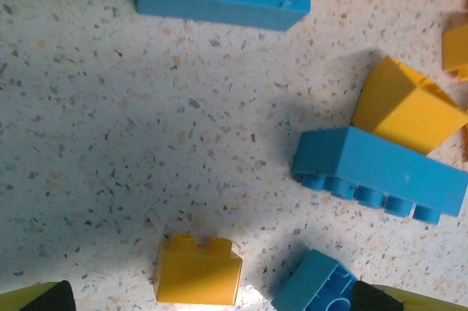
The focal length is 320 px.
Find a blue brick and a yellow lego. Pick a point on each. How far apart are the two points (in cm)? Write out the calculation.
Blue brick: at (268, 10), depth ≈ 11.7 cm
Yellow lego: at (195, 274), depth ≈ 12.0 cm
Gap across the image ≈ 10.3 cm
Depth gap = 12.0 − 11.7 = 0.3 cm
Straight-line distance = √(gap across the image² + depth gap²) = √(10.3² + 0.3²) = 10.3 cm
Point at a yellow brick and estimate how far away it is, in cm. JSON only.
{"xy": [454, 38], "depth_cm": 15.2}
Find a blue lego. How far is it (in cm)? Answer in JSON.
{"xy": [314, 300], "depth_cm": 13.2}
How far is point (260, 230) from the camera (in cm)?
14.1
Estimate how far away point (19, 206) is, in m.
0.116
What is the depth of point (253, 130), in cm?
13.7
